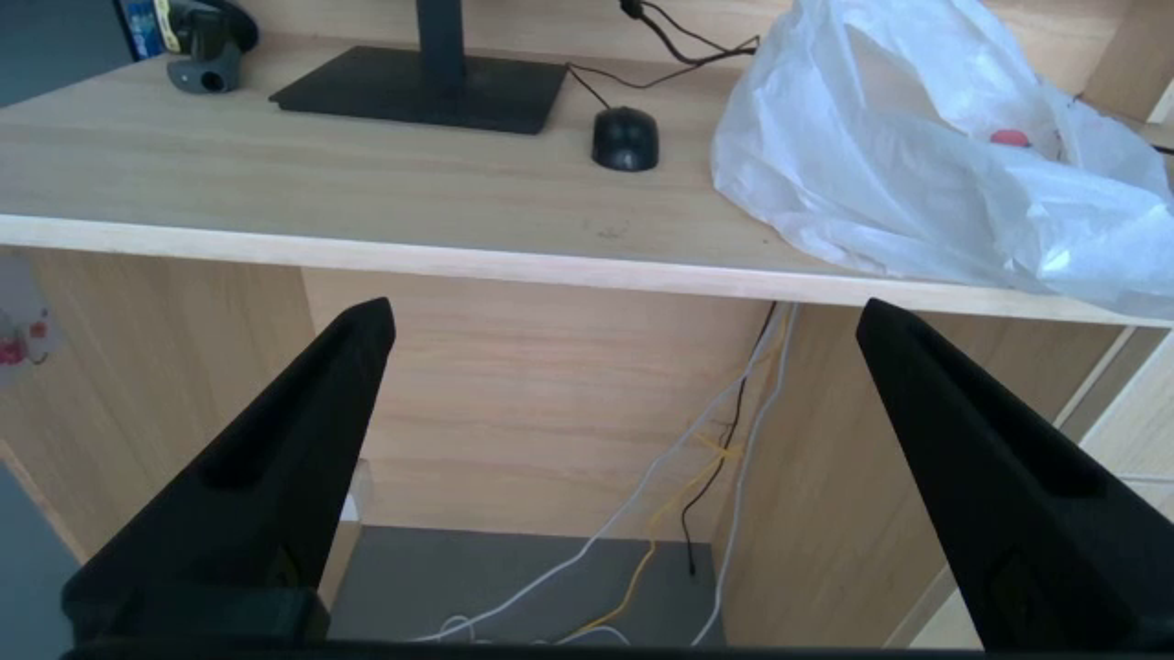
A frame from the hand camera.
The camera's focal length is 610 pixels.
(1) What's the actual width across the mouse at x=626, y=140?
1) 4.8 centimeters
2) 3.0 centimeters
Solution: 1
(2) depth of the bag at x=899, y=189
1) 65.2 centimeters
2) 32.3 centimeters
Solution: 2
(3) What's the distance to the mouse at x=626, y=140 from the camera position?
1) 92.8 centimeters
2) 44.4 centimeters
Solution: 2
